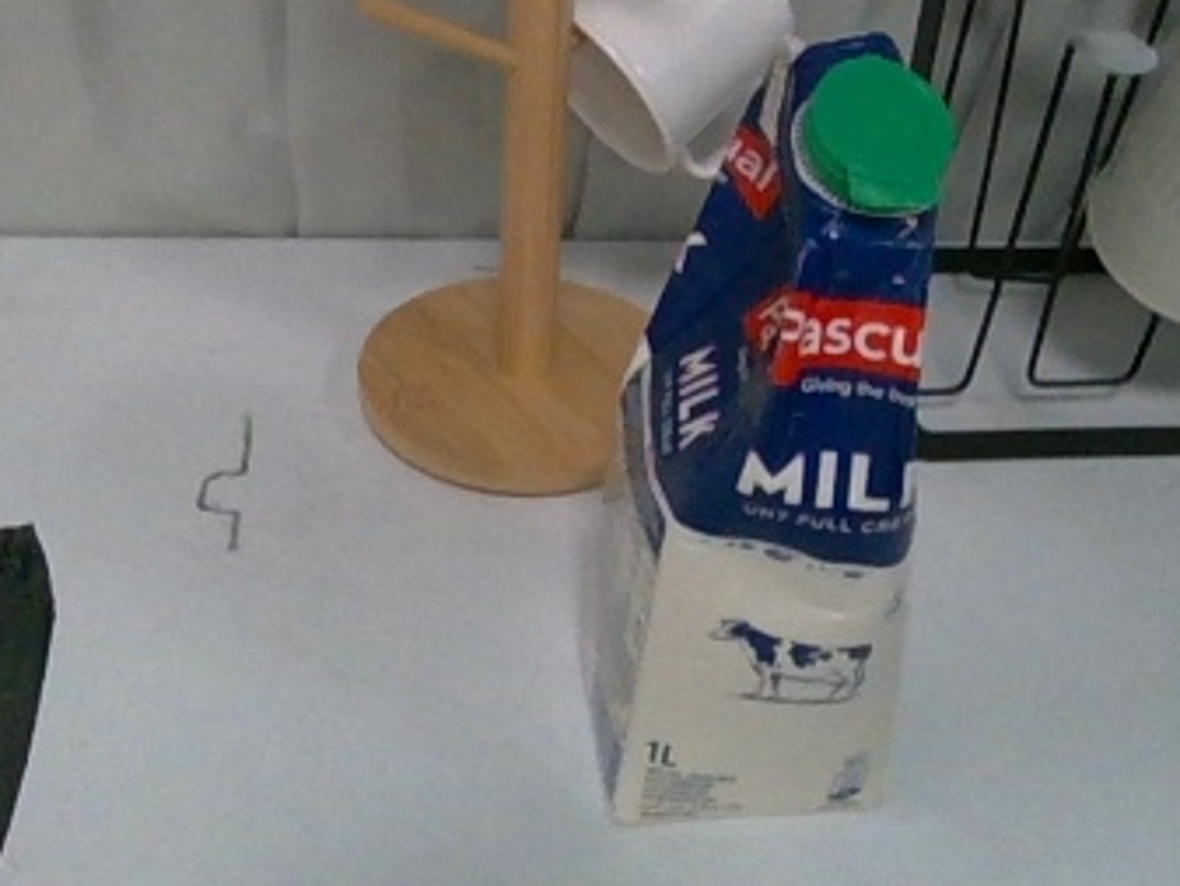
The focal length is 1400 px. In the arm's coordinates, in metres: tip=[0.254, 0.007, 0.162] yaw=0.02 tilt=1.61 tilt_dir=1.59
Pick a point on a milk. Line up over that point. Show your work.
Milk: pixel (768, 509)
Going straight down, the gripper lands: below the picture
Error right in the picture ≈ 0.060 m
Error up in the picture ≈ 0.160 m
Picture right, in the arm's axes = (cos(yaw), sin(yaw)) = (cos(0.02), sin(0.02)) = (1.000, 0.020)
Picture up, in the arm's axes = (-sin(yaw), cos(yaw)) = (-0.020, 1.000)
Move = error right × picture right + error up × picture up = 0.060 × (1.000, 0.020) + 0.160 × (-0.020, 1.000) = (0.057, 0.161) m
Target = tip + move = (0.254, 0.007) + (0.057, 0.161) = (0.311, 0.168) m
Distance to move = √(0.057² + 0.161²) = 0.171 m
Lined up before the move (within 0.02 m)? 0.171 ≥ 0.02, so no
